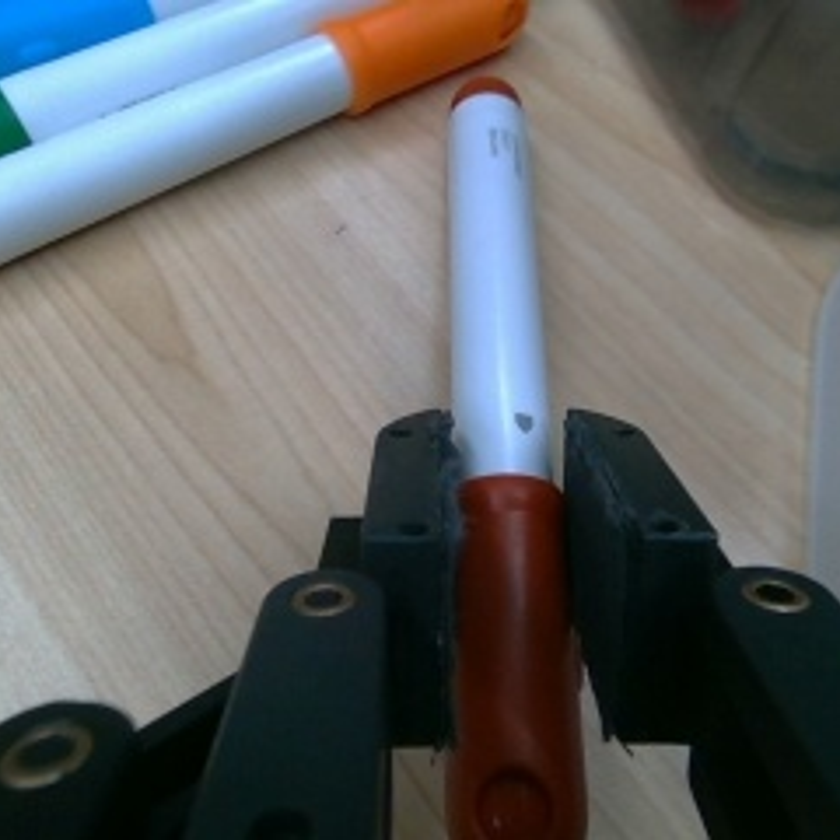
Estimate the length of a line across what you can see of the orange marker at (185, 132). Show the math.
Real size ≈ 1.5 cm
Opposite edges: (169, 91), (202, 173)
Apparent size = √((202 - 169)² + (173 - 91)²) = 88 px
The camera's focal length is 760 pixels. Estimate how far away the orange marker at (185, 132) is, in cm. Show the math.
Depth = focal length × real size / apparent size = 760 × 1.5 / 88 = 13.0 cm
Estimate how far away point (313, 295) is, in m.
0.137
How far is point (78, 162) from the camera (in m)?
0.127
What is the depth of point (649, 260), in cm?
14.9
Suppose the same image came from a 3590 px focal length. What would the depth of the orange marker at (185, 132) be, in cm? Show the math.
Depth = focal length × real size / apparent size = 3590 × 1.5 / 88 = 61.2 cm
